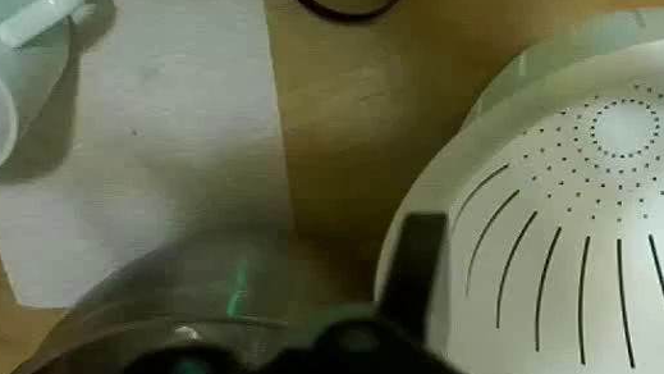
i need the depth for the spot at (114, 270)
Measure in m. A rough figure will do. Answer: ~0.62 metres
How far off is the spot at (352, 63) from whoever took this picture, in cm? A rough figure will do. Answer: ~52 centimetres
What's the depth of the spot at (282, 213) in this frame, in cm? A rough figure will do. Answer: ~58 centimetres
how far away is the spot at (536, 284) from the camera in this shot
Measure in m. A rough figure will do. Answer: ~0.53 metres
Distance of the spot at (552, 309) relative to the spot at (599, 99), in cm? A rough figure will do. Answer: ~12 centimetres
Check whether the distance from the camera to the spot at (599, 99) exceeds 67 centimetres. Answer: No
